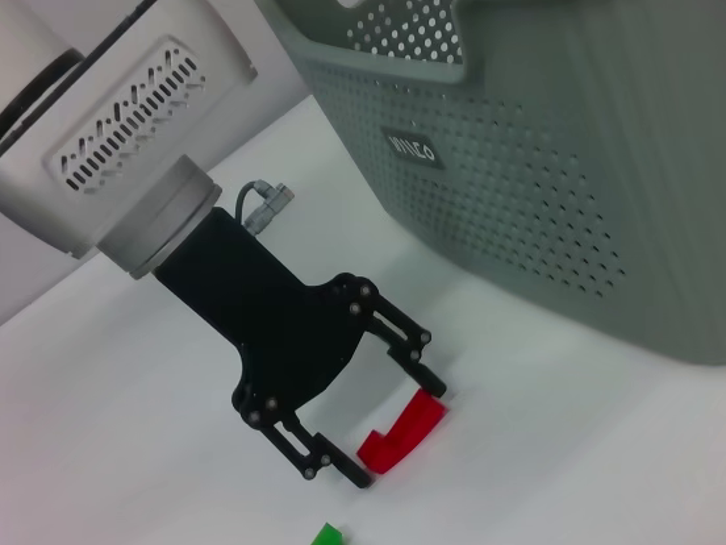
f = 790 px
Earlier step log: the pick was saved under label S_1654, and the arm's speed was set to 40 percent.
Is it the case that pixel [255, 442] is closer to the camera than pixel [92, 148]? (yes/no) -> no
Tell me the distance from the viewpoint to pixel [208, 162]. Report lengths in metres. -> about 0.87 m
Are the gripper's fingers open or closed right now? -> Open, around the red piece
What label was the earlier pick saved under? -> S_1654
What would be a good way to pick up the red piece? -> Grip it gently by its two ends
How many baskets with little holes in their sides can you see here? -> There is one basket with holes in its sides.
distance camera the red block at pixel [404, 432]
Report lengths in metres. -> about 0.41 m
